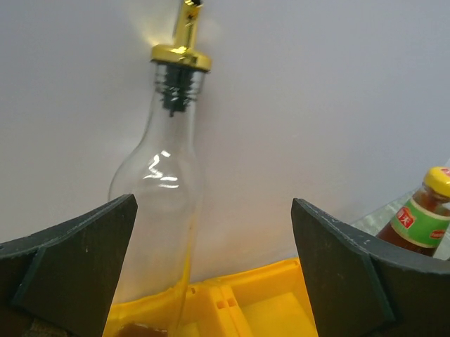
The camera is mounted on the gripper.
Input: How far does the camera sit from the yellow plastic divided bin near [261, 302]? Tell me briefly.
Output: The depth is 12.2 in.
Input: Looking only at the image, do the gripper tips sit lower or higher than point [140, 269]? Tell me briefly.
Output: The gripper tips are higher in the image.
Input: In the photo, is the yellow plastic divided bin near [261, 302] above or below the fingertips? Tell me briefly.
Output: In the photo, the yellow plastic divided bin near [261, 302] is below the fingertips.
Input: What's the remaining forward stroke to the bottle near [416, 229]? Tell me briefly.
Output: 1.2 in.
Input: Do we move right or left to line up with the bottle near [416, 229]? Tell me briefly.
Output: Right, no doubt.
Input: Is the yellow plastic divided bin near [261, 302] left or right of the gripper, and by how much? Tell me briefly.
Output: 1.9 in to the right, more or less.
